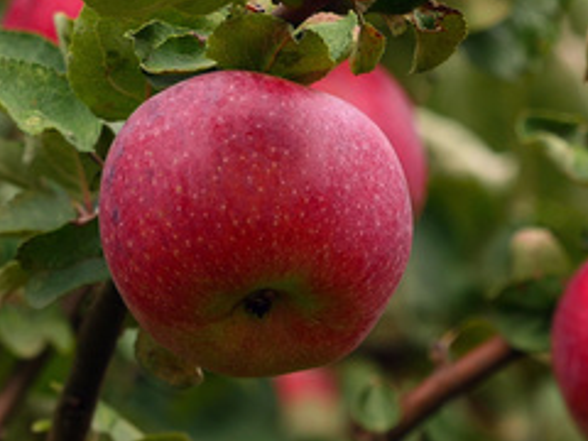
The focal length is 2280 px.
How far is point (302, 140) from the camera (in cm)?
53.2
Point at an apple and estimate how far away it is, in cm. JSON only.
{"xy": [253, 224], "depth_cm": 52.3}
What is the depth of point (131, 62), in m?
0.561
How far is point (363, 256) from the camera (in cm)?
53.6
